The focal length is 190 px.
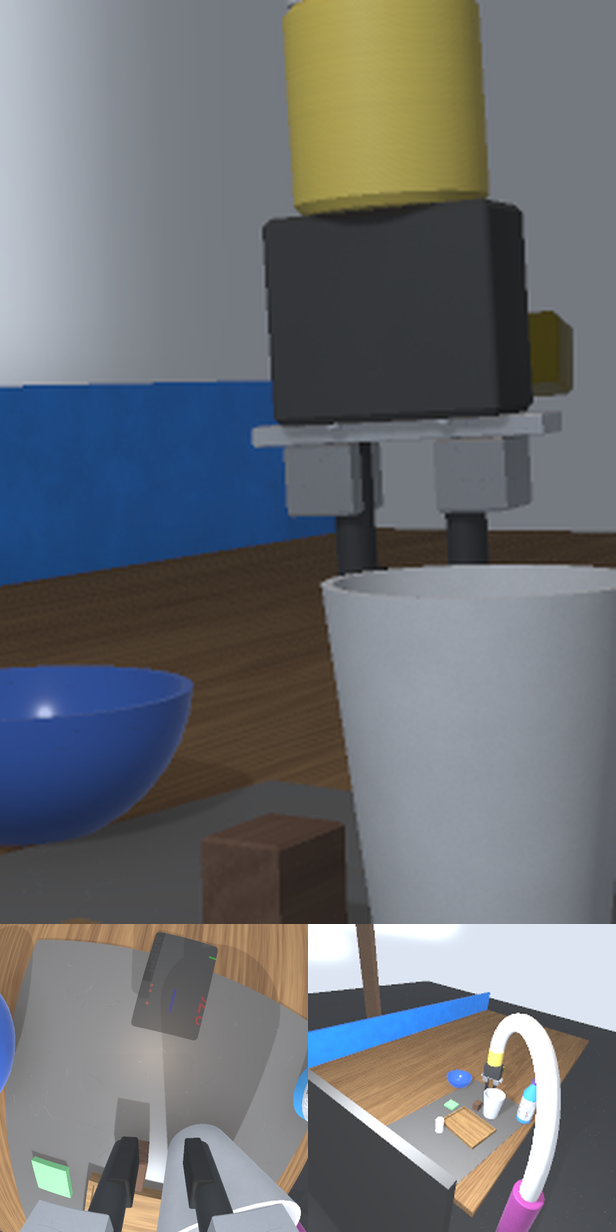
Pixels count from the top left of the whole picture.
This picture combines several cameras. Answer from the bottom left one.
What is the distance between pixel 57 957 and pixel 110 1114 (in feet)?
0.502

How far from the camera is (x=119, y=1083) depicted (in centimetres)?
15.6

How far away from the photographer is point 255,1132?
164mm

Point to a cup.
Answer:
(234, 1175)

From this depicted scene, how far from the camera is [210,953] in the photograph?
0.129m

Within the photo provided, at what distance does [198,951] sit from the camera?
0.424ft

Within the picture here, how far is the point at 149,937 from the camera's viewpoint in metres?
0.130

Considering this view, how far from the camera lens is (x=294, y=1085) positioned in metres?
0.153

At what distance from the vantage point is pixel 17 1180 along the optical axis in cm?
19.0

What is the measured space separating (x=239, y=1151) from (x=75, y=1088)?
14.0cm

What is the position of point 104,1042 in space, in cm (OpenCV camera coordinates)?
(-4.1, -2.9, 14.9)

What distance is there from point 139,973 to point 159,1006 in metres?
0.032

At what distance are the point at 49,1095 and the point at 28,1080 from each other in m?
0.028

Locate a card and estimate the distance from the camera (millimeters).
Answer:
(175,986), 137 millimeters

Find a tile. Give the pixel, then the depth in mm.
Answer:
(52, 1177), 173 mm

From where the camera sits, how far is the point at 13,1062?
15.4cm

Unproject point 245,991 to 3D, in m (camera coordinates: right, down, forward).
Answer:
(0.077, -0.074, 0.136)

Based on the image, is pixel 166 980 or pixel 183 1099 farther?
pixel 183 1099
